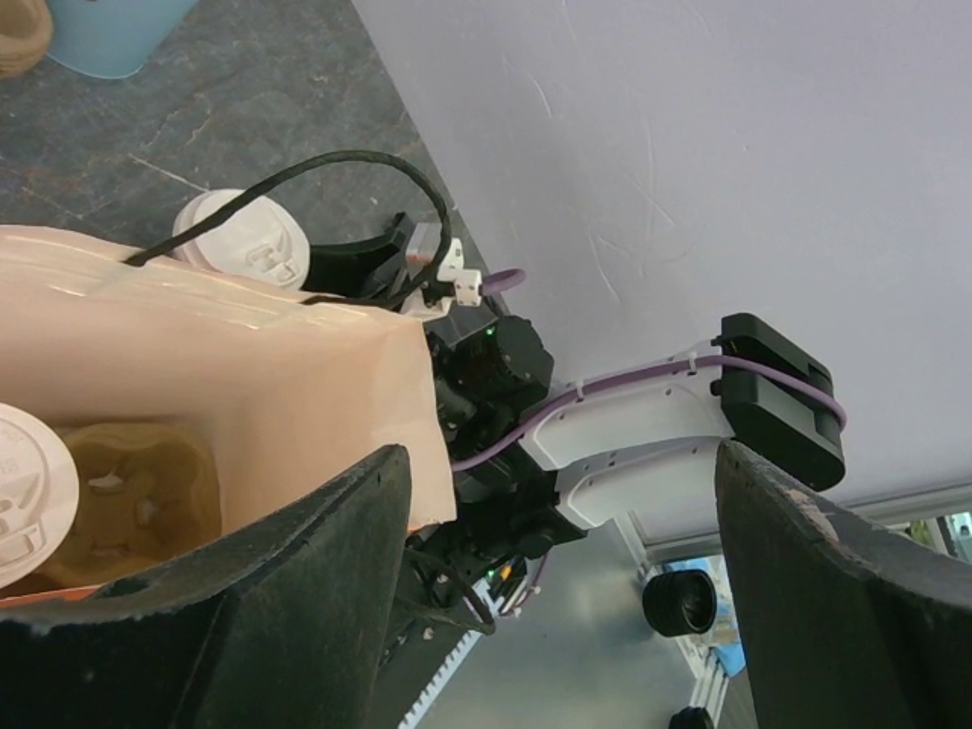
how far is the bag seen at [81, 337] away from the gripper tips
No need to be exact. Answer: The Euclidean distance from the gripper fingertips to the bag seen at [81, 337] is 27 cm.
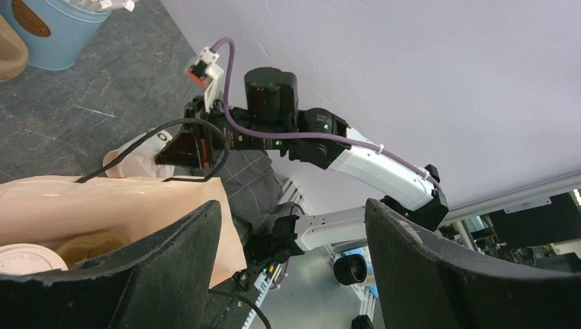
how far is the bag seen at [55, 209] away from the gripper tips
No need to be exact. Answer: The Euclidean distance from the gripper fingertips to the bag seen at [55, 209] is 26 cm.
